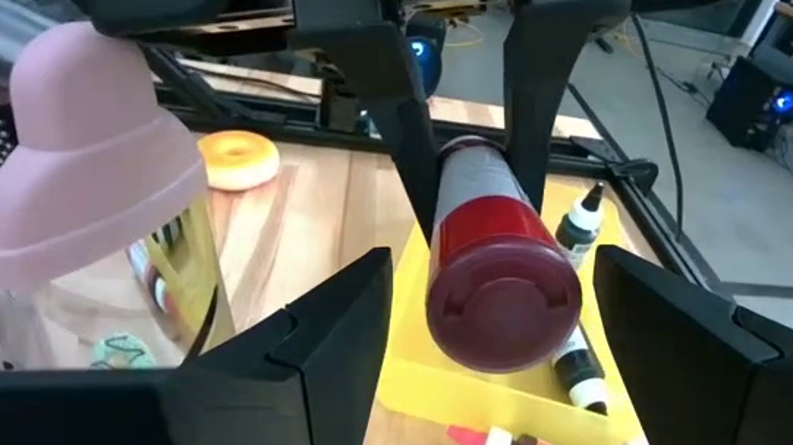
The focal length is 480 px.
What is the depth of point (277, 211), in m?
0.469
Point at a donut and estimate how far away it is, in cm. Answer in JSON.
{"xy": [238, 152], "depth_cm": 48.7}
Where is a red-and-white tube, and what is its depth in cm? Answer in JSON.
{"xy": [506, 292], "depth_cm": 10.0}
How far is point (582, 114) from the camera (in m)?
3.097
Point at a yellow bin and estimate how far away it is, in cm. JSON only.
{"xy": [430, 390], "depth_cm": 30.5}
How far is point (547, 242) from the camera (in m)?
0.102
